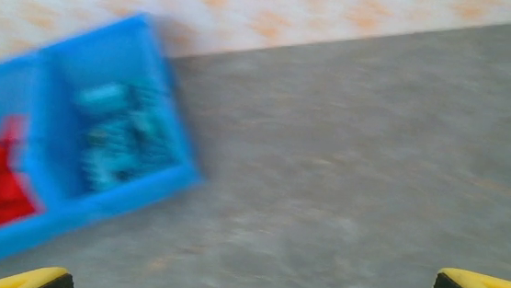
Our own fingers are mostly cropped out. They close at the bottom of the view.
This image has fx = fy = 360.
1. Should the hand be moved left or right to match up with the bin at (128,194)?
left
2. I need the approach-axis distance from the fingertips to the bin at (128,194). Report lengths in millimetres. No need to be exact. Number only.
254
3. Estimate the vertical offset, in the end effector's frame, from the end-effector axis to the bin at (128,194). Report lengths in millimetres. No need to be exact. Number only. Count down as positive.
138
